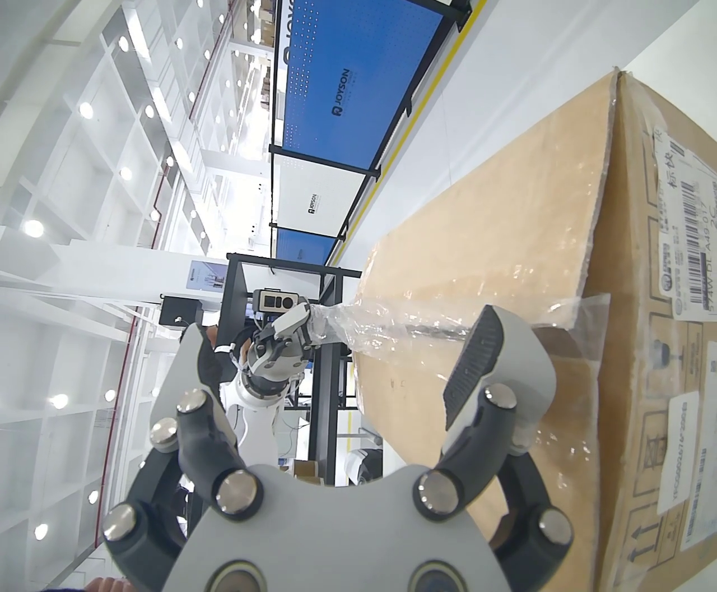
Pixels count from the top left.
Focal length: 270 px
(1) Looking at this photo, what's the depth of pixel (52, 400)?
A. 2.1 meters
B. 3.0 meters
Solution: B.
(2) camera to pixel (638, 445) distance pls
Solution: 0.1 meters.
(3) Which is nearer to us in this shot, pixel (284, 169) or pixel (423, 75)?
A. pixel (423, 75)
B. pixel (284, 169)
Solution: A.
(4) quick q: pixel (125, 86) farther from cam than pixel (468, 338)?
A. No
B. Yes
Solution: B.
(5) Work out how far pixel (125, 86) is from pixel (638, 445).
A. 1.7 meters
B. 3.1 meters
C. 5.8 meters
Solution: C.
(6) What's the depth to pixel (232, 247)?
A. 1.3 meters
B. 2.7 meters
C. 5.3 meters
D. 10.7 meters
Solution: C.
